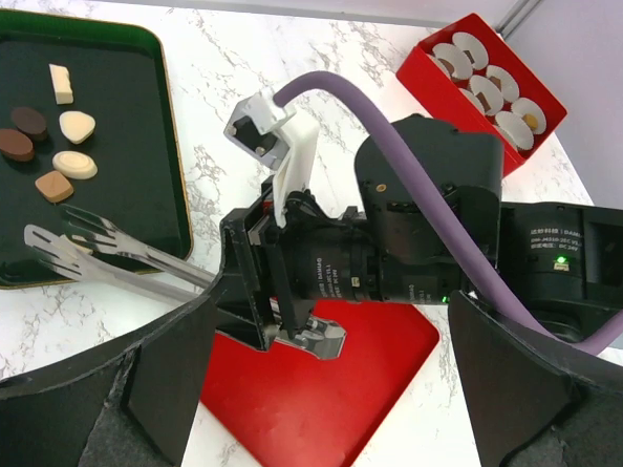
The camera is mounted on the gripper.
**depth from camera for the brown chocolate at (x=12, y=142)
Reply in plain English.**
38.9 centimeters or so.

**Tell me which way, left or right, the TCP should go for the brown chocolate at (x=12, y=142). Reply in plain English.**
Pretty sure it's left.

